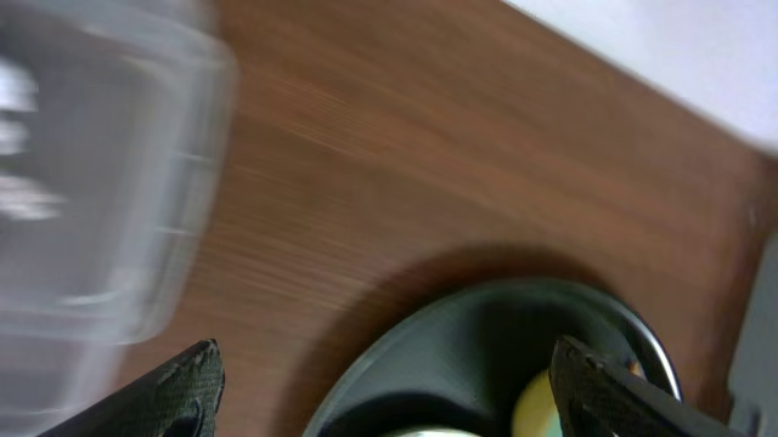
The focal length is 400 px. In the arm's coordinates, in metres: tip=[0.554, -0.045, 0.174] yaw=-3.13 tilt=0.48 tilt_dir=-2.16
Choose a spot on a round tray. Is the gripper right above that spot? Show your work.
Round tray: at (441, 375)
Spot straight below the gripper: (312, 252)
Gap right in the image ~ 0.097 m
Gap up in the image ~ -0.099 m
Image right, in the arm's axes = (cos(yaw), sin(yaw)) = (cos(-3.13), sin(-3.13)) = (-1.000, -0.012)
Image up, in the arm's axes = (-sin(yaw), cos(yaw)) = (0.012, -1.000)
Move = gap right * image right + gap up * image up = 0.097 * (-1.000, -0.012) + (-0.099) * (0.012, -1.000) = (-0.098, 0.098) m
New position = tip + move = (0.554, -0.045) + (-0.098, 0.098) = (0.456, 0.053) m
Distance to move = sqrt((-0.098)**2 + 0.098**2) = 0.139 m
Lined up (within 0.02 m)? 0.139 >= 0.02, so no
